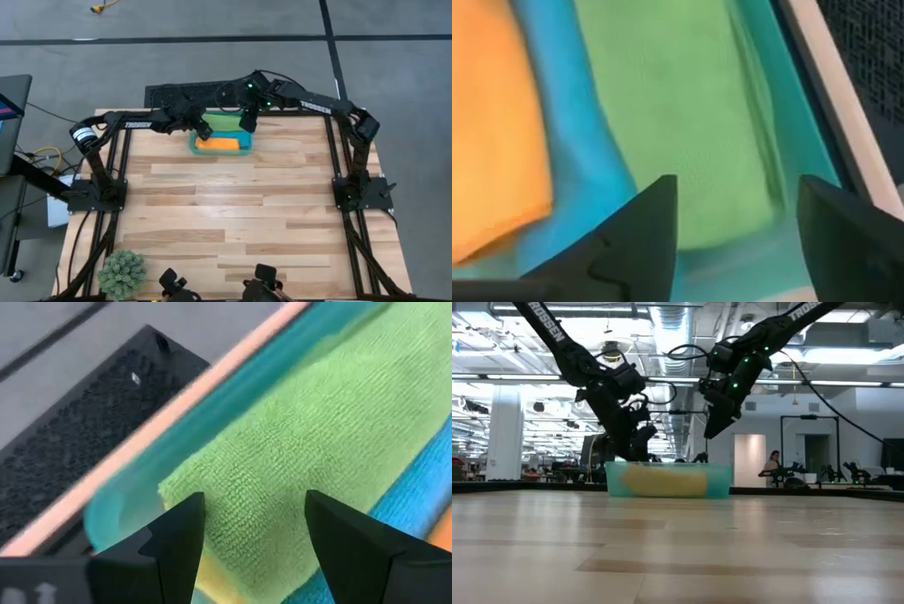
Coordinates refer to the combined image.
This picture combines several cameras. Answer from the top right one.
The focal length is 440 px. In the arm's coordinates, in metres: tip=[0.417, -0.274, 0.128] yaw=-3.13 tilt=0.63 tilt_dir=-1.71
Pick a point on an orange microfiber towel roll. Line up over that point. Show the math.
Orange microfiber towel roll: pixel (452, 73)
Spot straight below the gripper: (695, 208)
Error right in the picture ~ -0.119 m
Error up in the picture ~ 0.063 m
Picture right, in the arm's axes = (cos(yaw), sin(yaw)) = (cos(-3.13), sin(-3.13)) = (-1.000, -0.012)
Picture up, in the arm's axes = (-sin(yaw), cos(yaw)) = (0.012, -1.000)
Move = error right * picture right + error up * picture up = -0.119 * (-1.000, -0.012) + 0.063 * (0.012, -1.000) = (0.120, -0.062) m
New position = tip + move = (0.417, -0.274) + (0.120, -0.062) = (0.537, -0.336) m
Distance to move = sqrt(0.120**2 + (-0.062)**2) = 0.135 m
Lined up before the move (within 0.02 m)? 0.135 >= 0.02, so no
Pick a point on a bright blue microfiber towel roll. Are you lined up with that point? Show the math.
Bright blue microfiber towel roll: pixel (561, 85)
Spot straight below the gripper: (695, 208)
Error right in the picture ~ -0.069 m
Error up in the picture ~ 0.063 m
Picture right, in the arm's axes = (cos(yaw), sin(yaw)) = (cos(-3.13), sin(-3.13)) = (-1.000, -0.012)
Picture up, in the arm's axes = (-sin(yaw), cos(yaw)) = (0.012, -1.000)
Move = error right * picture right + error up * picture up = -0.069 * (-1.000, -0.012) + 0.063 * (0.012, -1.000) = (0.070, -0.062) m
New position = tip + move = (0.417, -0.274) + (0.070, -0.062) = (0.487, -0.336) m
Distance to move = sqrt(0.070**2 + (-0.062)**2) = 0.094 m
Lined up (within 0.02 m)? 0.094 >= 0.02, so no
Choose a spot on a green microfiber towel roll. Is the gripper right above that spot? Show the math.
Green microfiber towel roll: pixel (666, 59)
Spot straight below the gripper: (695, 208)
Error right in the picture ~ -0.015 m
Error up in the picture ~ 0.072 m
Picture right, in the arm's axes = (cos(yaw), sin(yaw)) = (cos(-3.13), sin(-3.13)) = (-1.000, -0.012)
Picture up, in the arm's axes = (-sin(yaw), cos(yaw)) = (0.012, -1.000)
Move = error right * picture right + error up * picture up = -0.015 * (-1.000, -0.012) + 0.072 * (0.012, -1.000) = (0.016, -0.072) m
New position = tip + move = (0.417, -0.274) + (0.016, -0.072) = (0.433, -0.346) m
Distance to move = sqrt(0.016**2 + (-0.072)**2) = 0.074 m
Lined up (within 0.02 m)? 0.074 >= 0.02, so no
